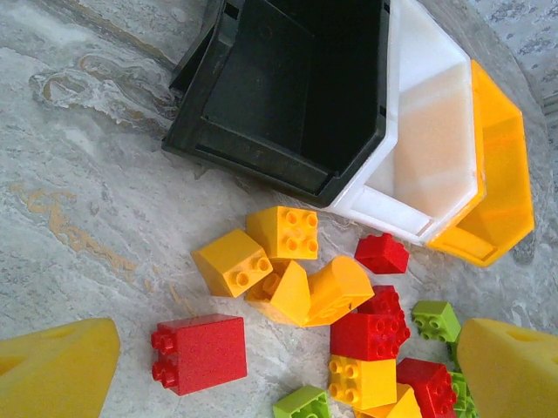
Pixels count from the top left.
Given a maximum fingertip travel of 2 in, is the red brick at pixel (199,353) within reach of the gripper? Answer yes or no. no
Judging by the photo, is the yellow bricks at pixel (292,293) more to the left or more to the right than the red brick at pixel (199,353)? right
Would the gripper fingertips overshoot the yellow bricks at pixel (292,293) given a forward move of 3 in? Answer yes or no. no
